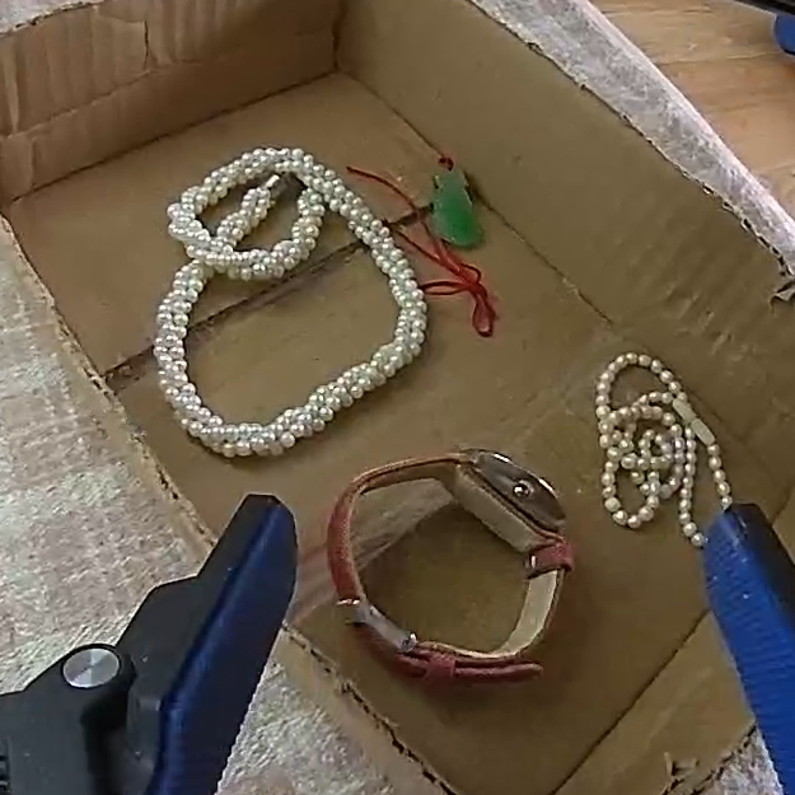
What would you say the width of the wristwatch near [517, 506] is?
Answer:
Approximately 5.9 centimetres.
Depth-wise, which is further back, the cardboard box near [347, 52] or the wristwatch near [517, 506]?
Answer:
The cardboard box.
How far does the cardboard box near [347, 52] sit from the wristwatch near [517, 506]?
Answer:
Approximately 19.9 centimetres.
